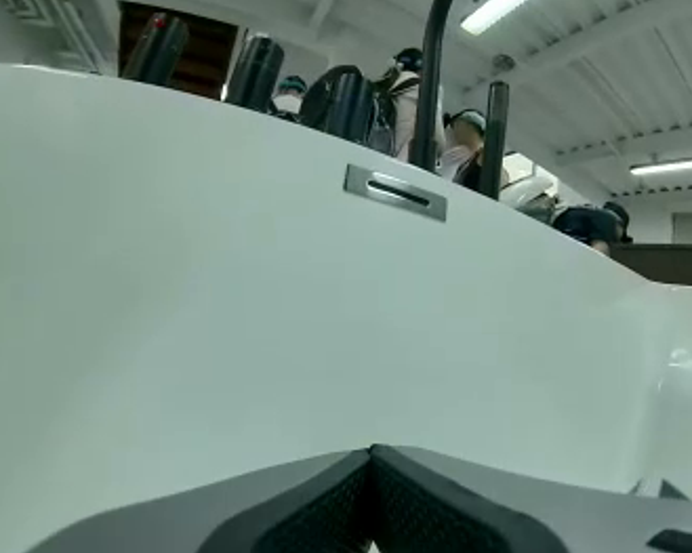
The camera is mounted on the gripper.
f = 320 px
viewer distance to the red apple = Not in view.
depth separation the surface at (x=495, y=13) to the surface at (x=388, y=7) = 0.56 m.
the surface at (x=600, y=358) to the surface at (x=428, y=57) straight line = 0.50 m.
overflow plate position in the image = (x=392, y=192)
